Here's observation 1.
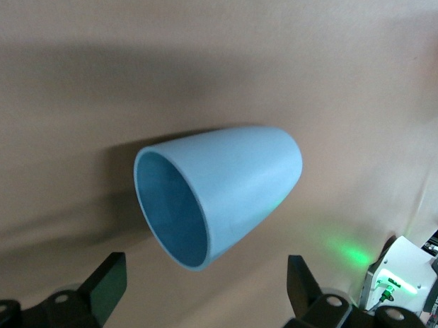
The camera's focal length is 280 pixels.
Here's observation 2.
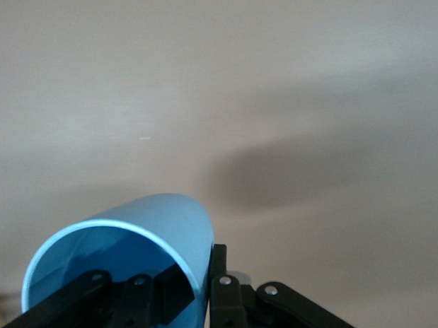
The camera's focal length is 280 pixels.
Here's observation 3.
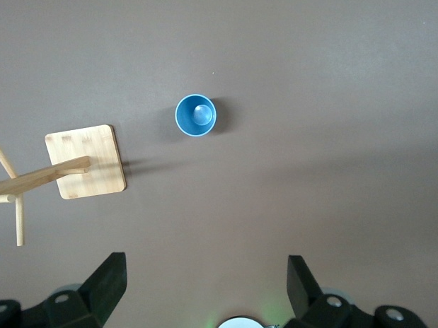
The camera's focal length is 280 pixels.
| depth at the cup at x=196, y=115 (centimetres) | 62 |
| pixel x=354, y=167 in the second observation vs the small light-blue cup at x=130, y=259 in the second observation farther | pixel x=354, y=167 in the second observation |
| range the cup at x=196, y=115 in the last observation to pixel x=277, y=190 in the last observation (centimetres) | 26 |
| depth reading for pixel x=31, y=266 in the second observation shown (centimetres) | 13 |
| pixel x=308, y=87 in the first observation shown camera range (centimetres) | 27 |
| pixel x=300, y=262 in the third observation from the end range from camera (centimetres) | 14 |
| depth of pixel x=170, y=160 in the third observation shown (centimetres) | 64 |
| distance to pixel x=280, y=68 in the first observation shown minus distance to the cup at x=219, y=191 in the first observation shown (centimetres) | 10 |
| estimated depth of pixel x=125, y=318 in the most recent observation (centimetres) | 74 |
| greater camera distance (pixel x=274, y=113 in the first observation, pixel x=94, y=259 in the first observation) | pixel x=274, y=113 in the first observation |
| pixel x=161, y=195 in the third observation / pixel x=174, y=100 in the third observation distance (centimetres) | 23 |
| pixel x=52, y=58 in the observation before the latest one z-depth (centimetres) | 29 |
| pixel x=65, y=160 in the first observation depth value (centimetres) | 15 |
